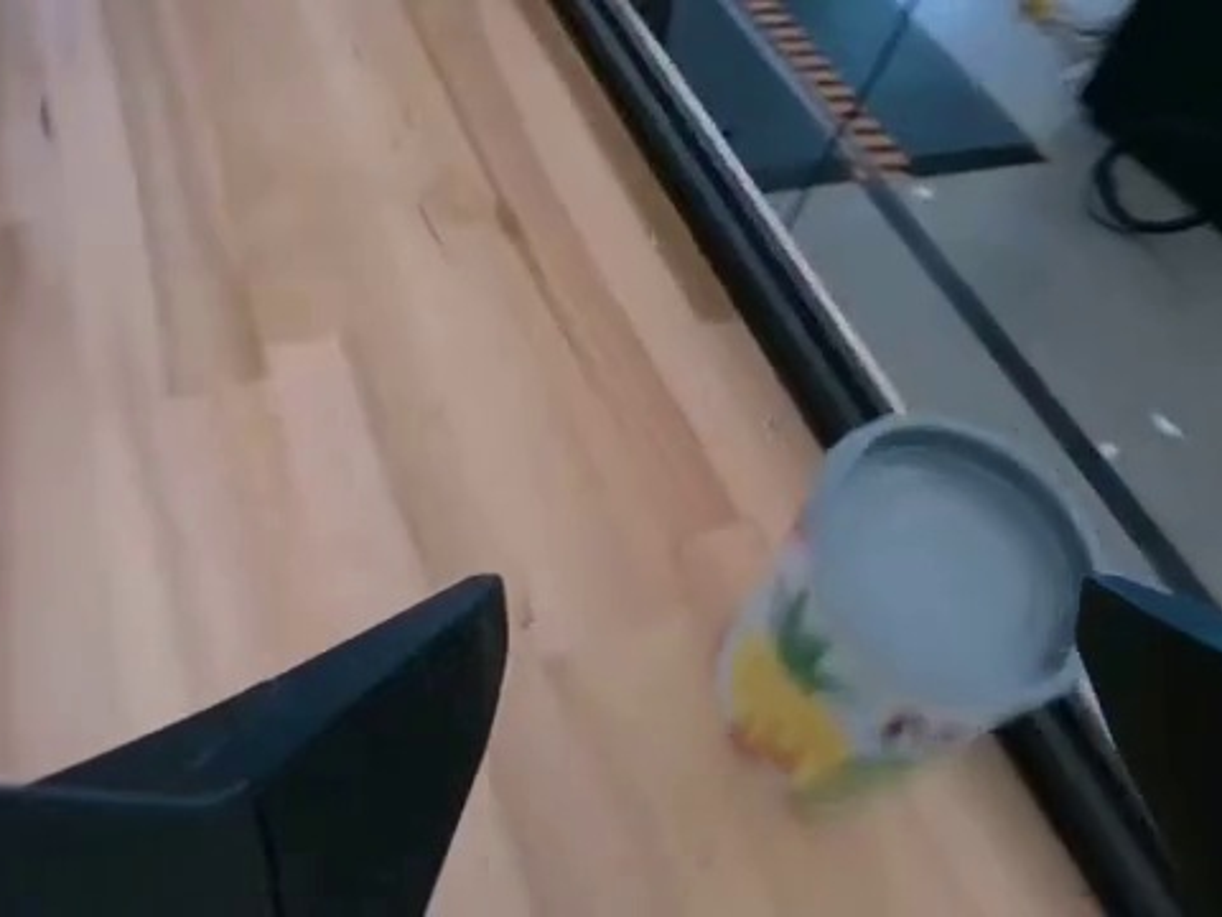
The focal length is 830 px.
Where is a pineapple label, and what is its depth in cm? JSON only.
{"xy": [915, 612], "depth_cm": 16.9}
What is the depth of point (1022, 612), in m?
0.174
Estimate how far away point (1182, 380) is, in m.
1.732
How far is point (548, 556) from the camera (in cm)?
24.1
